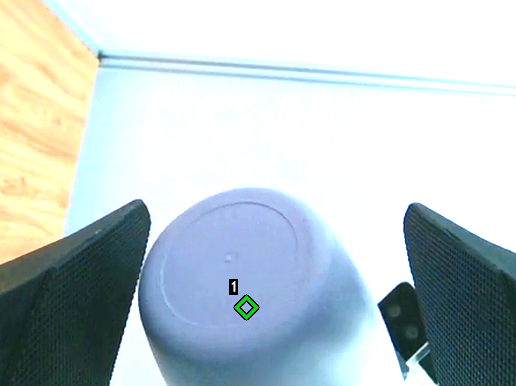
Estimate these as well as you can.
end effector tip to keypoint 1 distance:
4 centimetres
